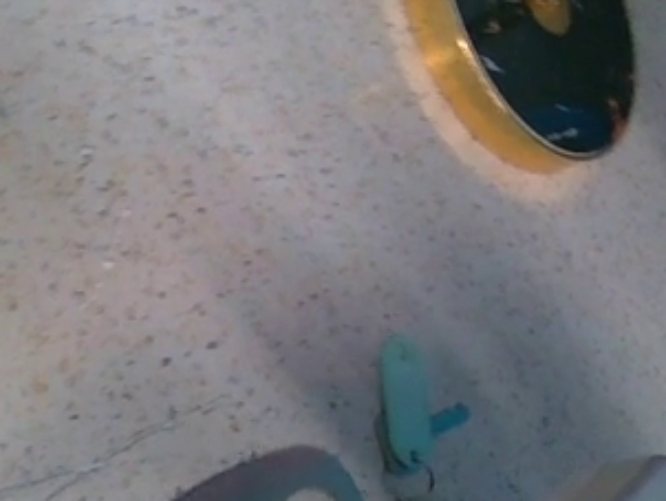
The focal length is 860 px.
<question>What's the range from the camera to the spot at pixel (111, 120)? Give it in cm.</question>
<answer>roughly 26.4 cm</answer>
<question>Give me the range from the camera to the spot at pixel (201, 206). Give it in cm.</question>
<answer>roughly 28.1 cm</answer>
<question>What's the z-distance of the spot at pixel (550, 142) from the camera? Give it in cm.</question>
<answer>roughly 39.8 cm</answer>
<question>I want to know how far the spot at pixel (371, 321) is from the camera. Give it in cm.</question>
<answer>roughly 32.5 cm</answer>
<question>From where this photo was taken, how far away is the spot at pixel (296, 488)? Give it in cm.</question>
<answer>roughly 28.1 cm</answer>
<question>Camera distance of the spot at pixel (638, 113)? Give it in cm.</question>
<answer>roughly 51.0 cm</answer>
